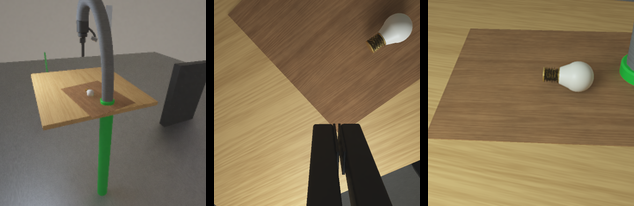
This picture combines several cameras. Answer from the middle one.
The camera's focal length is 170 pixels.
fingers to the bulb how far
[centimeters] No need to be exact. Don't use digits.
Answer:
twenty-three centimetres
